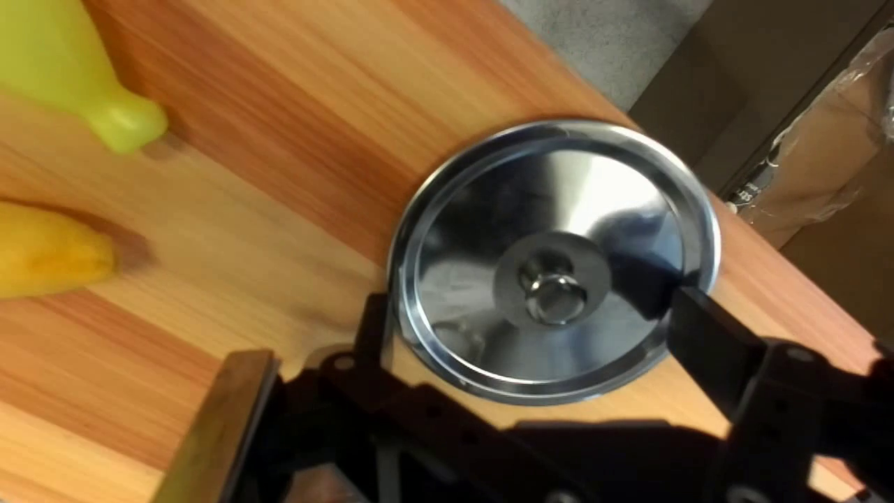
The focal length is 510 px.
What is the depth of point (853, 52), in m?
0.332
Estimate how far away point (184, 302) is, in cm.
16.4
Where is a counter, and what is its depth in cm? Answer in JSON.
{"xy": [279, 160], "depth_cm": 14.5}
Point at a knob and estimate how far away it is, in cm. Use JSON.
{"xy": [555, 299], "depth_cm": 15.5}
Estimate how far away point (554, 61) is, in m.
0.136
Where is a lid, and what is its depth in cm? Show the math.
Pixel: (551, 217)
Opposite edges: (389, 255), (718, 270)
Size in pixels = √((718 - 389)² + (270 - 255)²) = 329 px
Real size ≈ 10.2 cm
Depth = focal length · real size / size in pixels = 510 · 10.2 / 329 = 15.8 cm
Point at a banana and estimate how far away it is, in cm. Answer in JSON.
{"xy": [52, 62], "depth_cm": 11.3}
